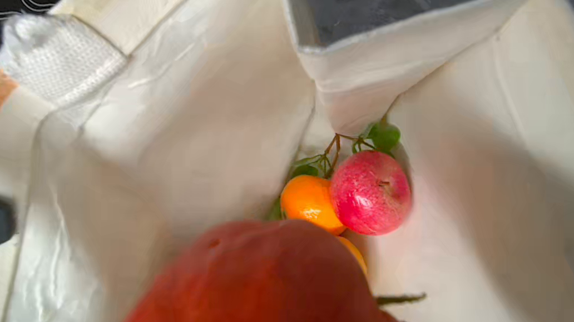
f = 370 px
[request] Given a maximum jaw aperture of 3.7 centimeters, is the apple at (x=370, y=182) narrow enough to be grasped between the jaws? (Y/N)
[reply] N.
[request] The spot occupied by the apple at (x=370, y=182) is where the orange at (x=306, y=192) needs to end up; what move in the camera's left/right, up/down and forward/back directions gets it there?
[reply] Right 4.7 centimeters; up 1.1 centimeters; back 2.8 centimeters.
